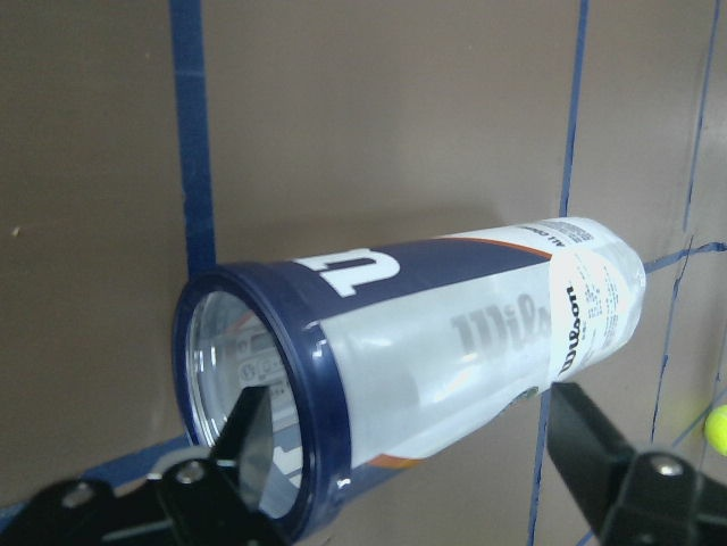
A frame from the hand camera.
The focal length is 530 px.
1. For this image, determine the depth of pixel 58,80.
roughly 13.8 centimetres
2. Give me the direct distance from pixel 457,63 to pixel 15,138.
roughly 17.9 centimetres
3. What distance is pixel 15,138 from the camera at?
roughly 13.4 centimetres
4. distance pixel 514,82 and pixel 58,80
roughly 21.2 centimetres
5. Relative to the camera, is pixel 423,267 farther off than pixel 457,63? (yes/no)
no
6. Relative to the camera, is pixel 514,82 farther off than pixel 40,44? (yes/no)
yes
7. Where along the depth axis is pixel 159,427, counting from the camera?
roughly 17.5 centimetres
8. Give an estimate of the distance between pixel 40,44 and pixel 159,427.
roughly 11.7 centimetres
